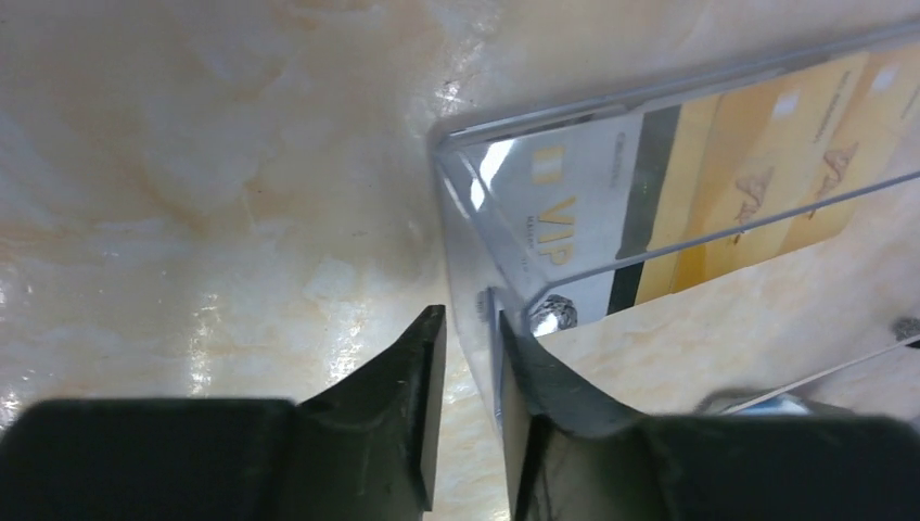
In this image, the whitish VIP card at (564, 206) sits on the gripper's right.
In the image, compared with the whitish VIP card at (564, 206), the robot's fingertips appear lower.
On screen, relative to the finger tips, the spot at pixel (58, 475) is lower.
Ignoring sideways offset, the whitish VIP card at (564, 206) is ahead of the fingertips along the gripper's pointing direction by 3.1 cm.
